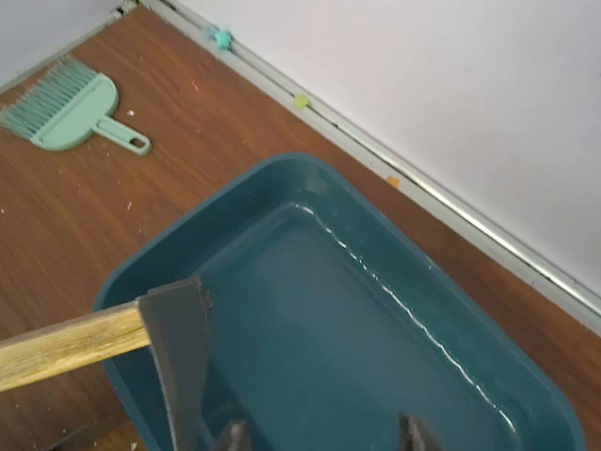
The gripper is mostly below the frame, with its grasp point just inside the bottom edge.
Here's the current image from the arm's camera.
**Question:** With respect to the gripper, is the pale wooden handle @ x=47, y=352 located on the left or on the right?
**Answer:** Should be left.

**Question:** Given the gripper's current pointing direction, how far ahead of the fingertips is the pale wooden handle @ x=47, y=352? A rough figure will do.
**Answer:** That'd be 90 mm.

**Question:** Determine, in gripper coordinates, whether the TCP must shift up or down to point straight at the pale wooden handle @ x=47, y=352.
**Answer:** You'd move down.

